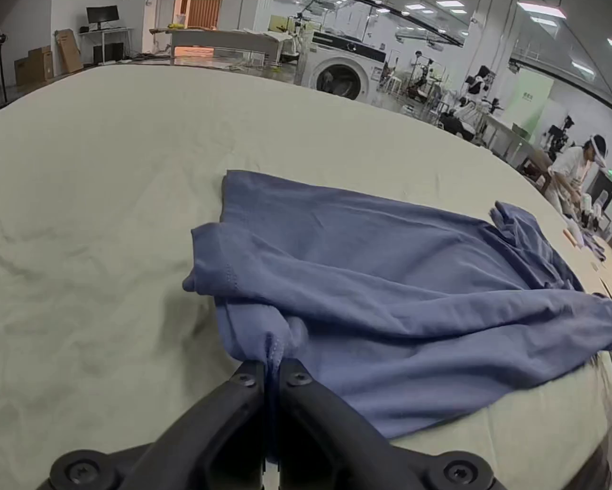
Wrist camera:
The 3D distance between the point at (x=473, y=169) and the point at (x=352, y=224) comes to 627 mm.
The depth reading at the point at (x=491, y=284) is 231 mm.
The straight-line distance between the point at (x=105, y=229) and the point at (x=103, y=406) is 151 mm.
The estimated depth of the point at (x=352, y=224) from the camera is 282 mm.
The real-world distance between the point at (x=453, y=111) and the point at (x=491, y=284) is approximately 5430 mm.
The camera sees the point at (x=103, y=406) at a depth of 104 mm.
